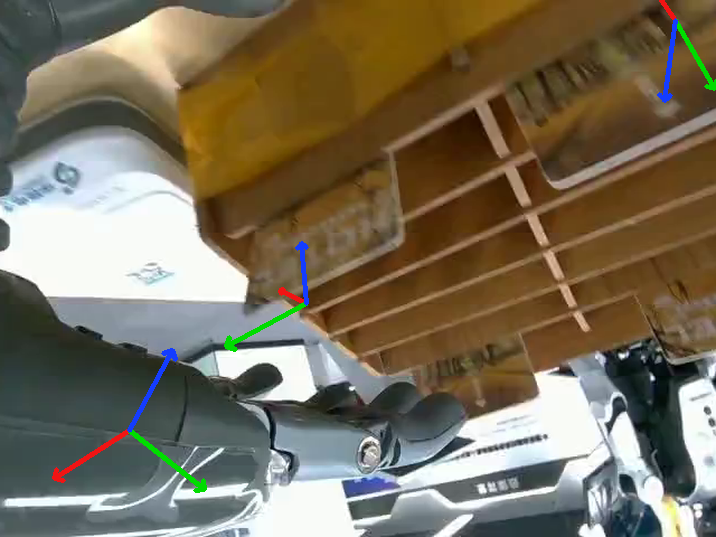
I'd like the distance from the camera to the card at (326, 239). Around 14.2 cm.
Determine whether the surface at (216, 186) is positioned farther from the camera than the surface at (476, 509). Nope.
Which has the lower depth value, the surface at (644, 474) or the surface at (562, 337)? The surface at (562, 337).
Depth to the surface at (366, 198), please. Around 14.3 cm.
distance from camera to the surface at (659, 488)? Around 171.6 cm.
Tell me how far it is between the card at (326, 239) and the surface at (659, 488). Around 205.0 cm.
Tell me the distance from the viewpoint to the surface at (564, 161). Around 11.9 cm.
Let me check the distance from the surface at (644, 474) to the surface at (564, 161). Around 200.2 cm.
